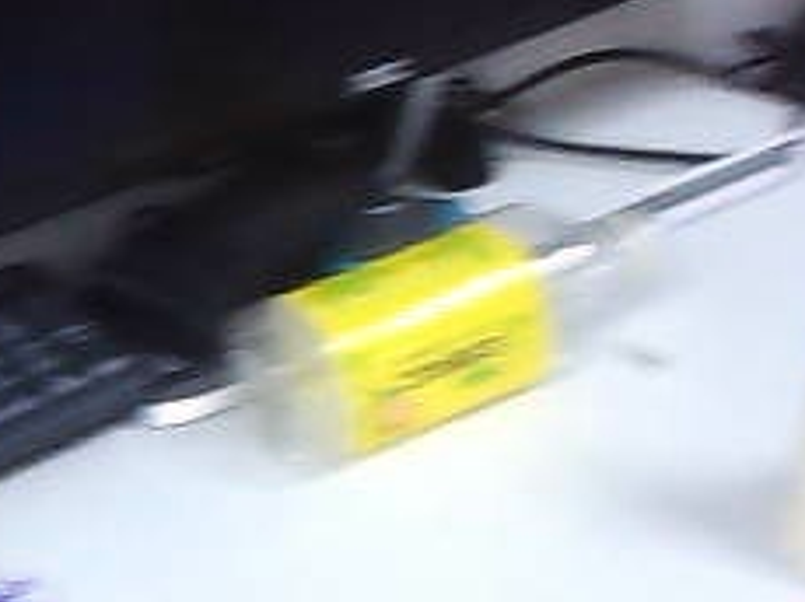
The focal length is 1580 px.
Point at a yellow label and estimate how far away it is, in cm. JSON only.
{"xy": [439, 327], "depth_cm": 55.7}
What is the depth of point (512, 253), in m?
0.57
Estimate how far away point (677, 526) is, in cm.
51.3
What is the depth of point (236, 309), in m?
0.65
